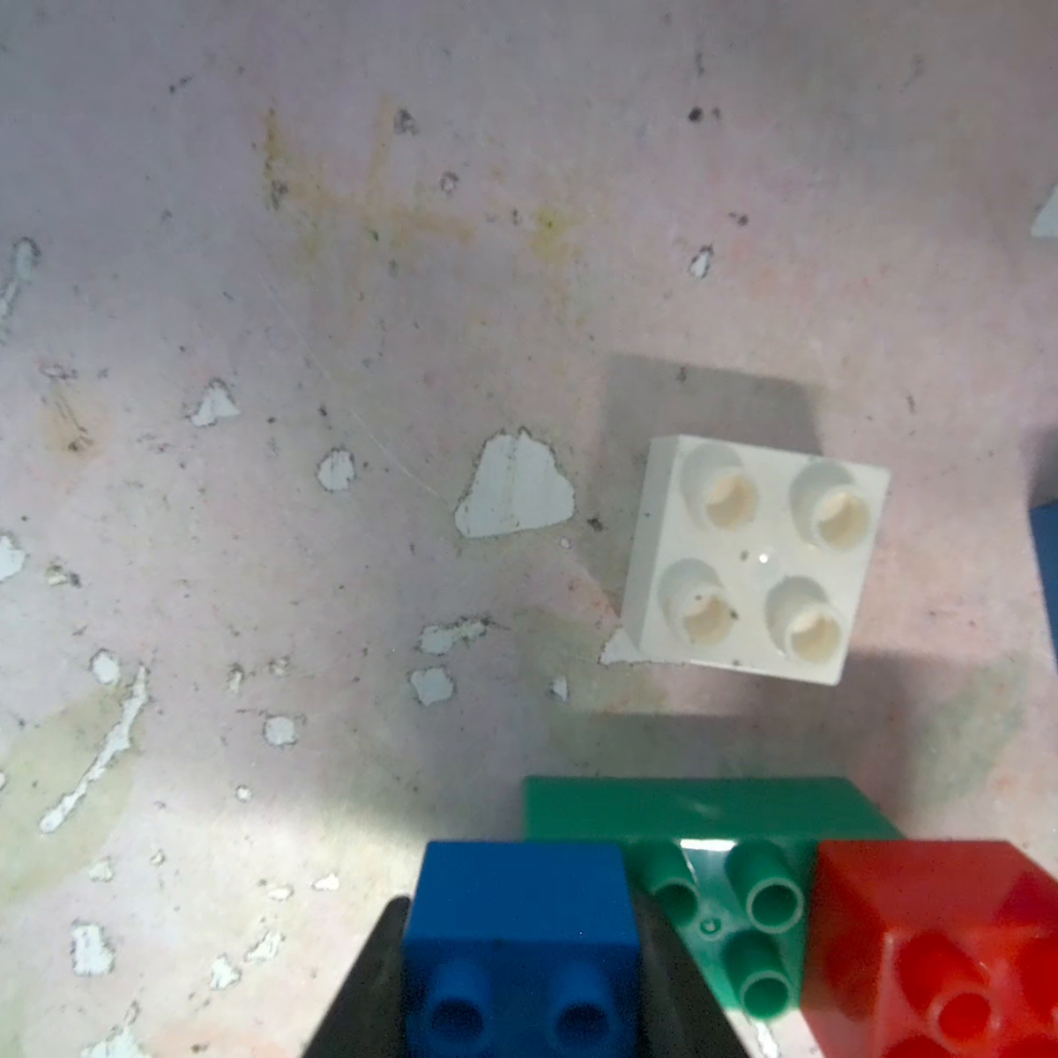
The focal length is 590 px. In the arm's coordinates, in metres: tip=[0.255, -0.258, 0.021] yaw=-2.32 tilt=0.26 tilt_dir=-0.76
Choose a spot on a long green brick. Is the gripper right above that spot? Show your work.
Long green brick: pixel (701, 805)
Where the gripper would land: (522, 904)
Offset right in the picture: about 0.030 m
Offset up in the picture: about 0.013 m
Picture right, in the arm's axes = (cos(yaw), sin(yaw)) = (cos(-2.32), sin(-2.32)) = (-0.681, -0.732)
Picture up, in the arm's axes = (-sin(yaw), cos(yaw)) = (0.732, -0.681)
Move = offset right * picture right + offset up * picture up = 0.030 * (-0.681, -0.732) + 0.013 * (0.732, -0.681) = (-0.011, -0.031) m
Target = tip + move = (0.255, -0.258) + (-0.011, -0.031) = (0.244, -0.289) m
Length of the move = sqrt((-0.011)^2 + (-0.031)^2) = 0.033 m
Lined up (within 0.02 m)? 0.033 >= 0.02, so no
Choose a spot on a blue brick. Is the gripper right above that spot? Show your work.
Blue brick: pixel (524, 935)
Where the gripper would land: (522, 904)
Offset right in the picture: about 0.000 m
Offset up in the picture: about 0.013 m, ignoring height (the point only appears below the landing spot because of the viewpoint)
Picture right, in the arm's axes = (cos(yaw), sin(yaw)) = (cos(-2.32), sin(-2.32)) = (-0.681, -0.732)
Picture up, in the arm's axes = (-sin(yaw), cos(yaw)) = (0.732, -0.681)
Move = offset right * picture right + offset up * picture up = 0.000 * (-0.681, -0.732) + 0.013 * (0.732, -0.681) = (0.010, -0.009) m
Target = tip + move = (0.255, -0.258) + (0.010, -0.009) = (0.265, -0.267) m
Length of the move = sqrt(0.010^2 + (-0.009)^2) = 0.013 m
Lined up (within 0.02 m)? 0.013 < 0.02, so yes
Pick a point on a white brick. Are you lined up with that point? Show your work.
White brick: pixel (757, 559)
Where the gripper would land: (522, 904)
Offset right in the picture: about 0.034 m
Offset up in the picture: about 0.053 m
Picture right, in the arm's axes = (cos(yaw), sin(yaw)) = (cos(-2.32), sin(-2.32)) = (-0.681, -0.732)
Picture up, in the arm's axes = (-sin(yaw), cos(yaw)) = (0.732, -0.681)
Move = offset right * picture right + offset up * picture up = 0.034 * (-0.681, -0.732) + 0.053 * (0.732, -0.681) = (0.016, -0.061) m
Target = tip + move = (0.255, -0.258) + (0.016, -0.061) = (0.271, -0.319) m
Length of the move = sqrt(0.016^2 + (-0.061)^2) = 0.063 m
Lined up (within 0.02 m)? 0.063 >= 0.02, so no
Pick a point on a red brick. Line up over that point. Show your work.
Red brick: pixel (960, 943)
Where the gripper would land: (522, 904)
Offset right in the picture: about 0.056 m
Offset up in the picture: about 0.010 m, ignoring height (the point only appears below the landing spot because of the viewpoint)
Picture right, in the arm's axes = (cos(yaw), sin(yaw)) = (cos(-2.32), sin(-2.32)) = (-0.681, -0.732)
Picture up, in the arm's axes = (-sin(yaw), cos(yaw)) = (0.732, -0.681)
Move = offset right * picture right + offset up * picture up = 0.056 * (-0.681, -0.732) + 0.010 * (0.732, -0.681) = (-0.031, -0.048) m
Target = tip + move = (0.255, -0.258) + (-0.031, -0.048) = (0.224, -0.306) m
Length of the move = sqrt((-0.031)^2 + (-0.048)^2) = 0.057 m
Lined up already (within 0.02 m)? 0.057 >= 0.02, so no
